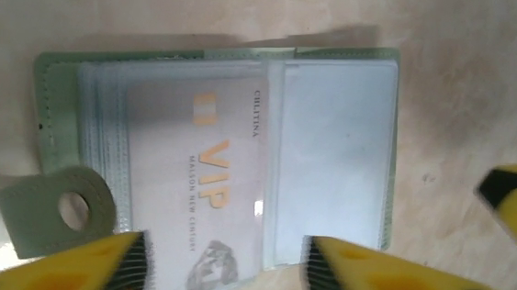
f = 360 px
TCP lateral offset to the white credit card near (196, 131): 0.011 m to the left
forward reach from the fingertips to the white credit card: 0.047 m
Aim at the white credit card image vertical direction: up
